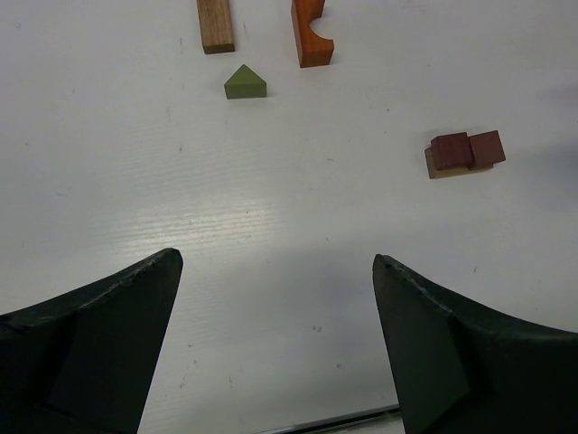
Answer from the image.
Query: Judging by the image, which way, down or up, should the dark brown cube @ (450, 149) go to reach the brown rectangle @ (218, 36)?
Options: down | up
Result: up
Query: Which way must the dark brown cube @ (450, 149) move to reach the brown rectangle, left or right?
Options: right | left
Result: left
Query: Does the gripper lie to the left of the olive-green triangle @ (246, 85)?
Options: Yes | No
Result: No
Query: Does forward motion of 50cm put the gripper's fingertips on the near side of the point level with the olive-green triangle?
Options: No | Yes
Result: No
